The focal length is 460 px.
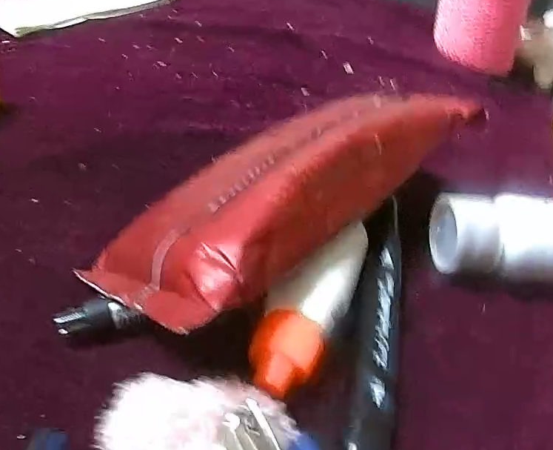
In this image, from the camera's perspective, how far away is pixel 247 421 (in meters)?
0.096

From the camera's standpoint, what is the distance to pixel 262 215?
0.375 feet

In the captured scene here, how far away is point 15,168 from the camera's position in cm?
19.5

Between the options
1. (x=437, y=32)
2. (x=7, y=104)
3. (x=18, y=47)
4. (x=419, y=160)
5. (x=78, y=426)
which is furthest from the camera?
(x=437, y=32)

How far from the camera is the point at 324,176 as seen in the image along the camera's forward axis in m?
0.124

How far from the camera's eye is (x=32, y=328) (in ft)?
0.429

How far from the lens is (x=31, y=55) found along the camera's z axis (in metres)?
0.309

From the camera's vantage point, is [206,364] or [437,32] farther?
[437,32]

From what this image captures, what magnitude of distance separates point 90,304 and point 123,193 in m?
0.066

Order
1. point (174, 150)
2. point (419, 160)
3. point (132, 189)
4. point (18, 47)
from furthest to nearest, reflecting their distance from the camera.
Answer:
point (18, 47) > point (174, 150) > point (132, 189) > point (419, 160)

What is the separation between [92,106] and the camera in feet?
0.791

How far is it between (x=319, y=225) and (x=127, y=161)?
115 millimetres

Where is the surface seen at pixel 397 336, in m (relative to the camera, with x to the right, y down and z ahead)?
(0.037, 0.031, 0.130)

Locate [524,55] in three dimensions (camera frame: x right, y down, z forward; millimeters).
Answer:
(230, -163, 353)

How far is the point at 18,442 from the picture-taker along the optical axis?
102mm

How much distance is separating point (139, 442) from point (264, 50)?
28.4 cm

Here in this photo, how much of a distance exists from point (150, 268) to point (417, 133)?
98 millimetres

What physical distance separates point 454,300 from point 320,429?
7.5 centimetres

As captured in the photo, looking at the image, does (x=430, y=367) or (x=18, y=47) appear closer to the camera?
(x=430, y=367)

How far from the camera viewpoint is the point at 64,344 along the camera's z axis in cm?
12.8

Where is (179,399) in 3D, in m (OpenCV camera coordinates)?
(-0.022, 0.041, 0.099)

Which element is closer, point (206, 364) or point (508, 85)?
point (206, 364)

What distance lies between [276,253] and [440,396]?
7.2 cm
